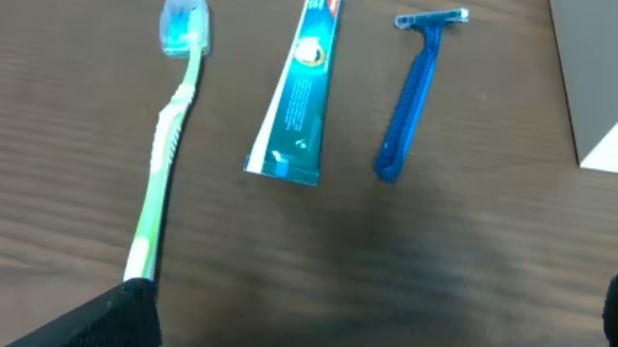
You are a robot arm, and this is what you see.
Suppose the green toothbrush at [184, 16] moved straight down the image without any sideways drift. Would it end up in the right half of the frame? no
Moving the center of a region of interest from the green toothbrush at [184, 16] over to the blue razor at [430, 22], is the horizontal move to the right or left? right
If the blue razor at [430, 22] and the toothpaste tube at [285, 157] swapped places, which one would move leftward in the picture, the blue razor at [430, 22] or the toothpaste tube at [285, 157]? the blue razor
